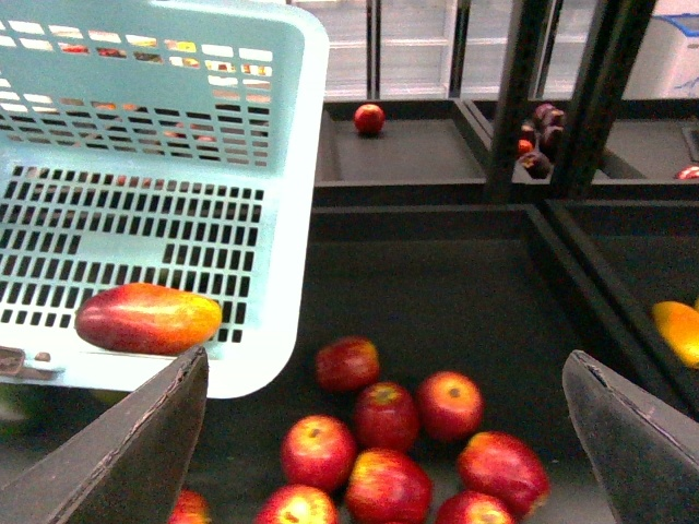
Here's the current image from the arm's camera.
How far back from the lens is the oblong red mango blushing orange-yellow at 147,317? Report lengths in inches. About 15 inches.
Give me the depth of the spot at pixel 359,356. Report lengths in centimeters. Approximately 56 centimeters.
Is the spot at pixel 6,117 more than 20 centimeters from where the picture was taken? Yes.
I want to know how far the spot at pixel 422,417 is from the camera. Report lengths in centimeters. Roughly 51 centimeters from the viewpoint.
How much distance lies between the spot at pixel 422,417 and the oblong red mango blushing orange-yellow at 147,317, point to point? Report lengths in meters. It's about 0.32 meters.
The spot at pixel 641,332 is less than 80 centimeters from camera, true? Yes.
